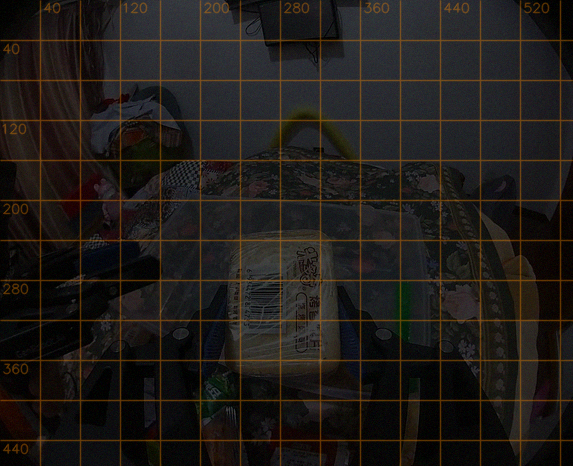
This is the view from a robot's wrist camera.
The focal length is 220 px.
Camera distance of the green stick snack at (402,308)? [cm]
13.1
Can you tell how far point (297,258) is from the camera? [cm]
10.7
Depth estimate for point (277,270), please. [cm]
10.5
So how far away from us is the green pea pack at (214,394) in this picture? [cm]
12.6
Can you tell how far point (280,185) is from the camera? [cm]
39.0
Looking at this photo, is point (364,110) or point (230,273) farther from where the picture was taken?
point (364,110)
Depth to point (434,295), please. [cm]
20.0
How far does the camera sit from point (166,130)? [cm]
121.8
